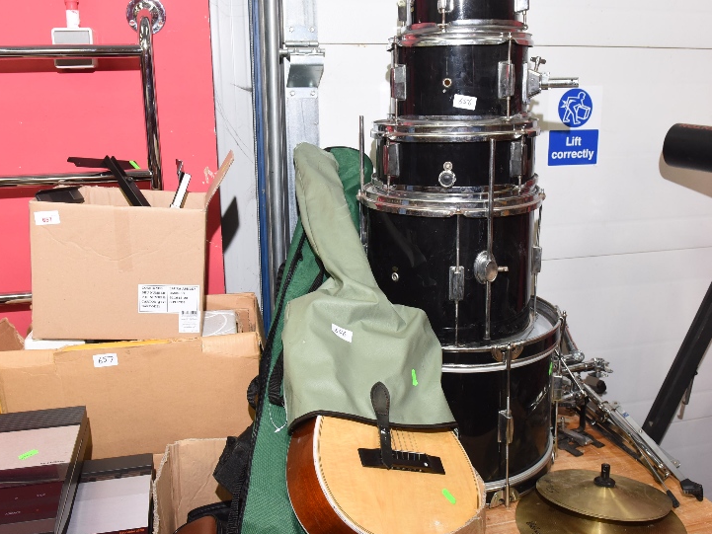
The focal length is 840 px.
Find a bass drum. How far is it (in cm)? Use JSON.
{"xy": [507, 395], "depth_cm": 162.0}
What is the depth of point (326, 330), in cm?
151.0
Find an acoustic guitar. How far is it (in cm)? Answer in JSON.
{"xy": [378, 485], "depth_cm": 134.9}
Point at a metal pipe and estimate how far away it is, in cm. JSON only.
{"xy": [150, 99], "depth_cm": 179.1}
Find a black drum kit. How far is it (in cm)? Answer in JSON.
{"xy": [470, 202], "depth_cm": 158.7}
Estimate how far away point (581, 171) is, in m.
2.203
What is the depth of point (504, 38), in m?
1.578
